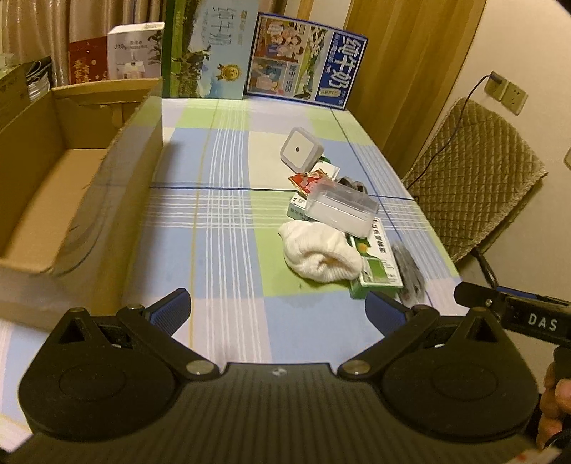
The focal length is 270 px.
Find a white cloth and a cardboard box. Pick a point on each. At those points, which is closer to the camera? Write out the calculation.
White cloth: pixel (318, 252), depth ~ 28.8 cm
Cardboard box: pixel (74, 186), depth ~ 32.0 cm
Depths: 28.8 < 32.0
Closer to the camera: white cloth
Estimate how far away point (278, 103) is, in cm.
63.7
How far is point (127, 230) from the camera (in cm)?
25.0
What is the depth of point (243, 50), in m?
0.511
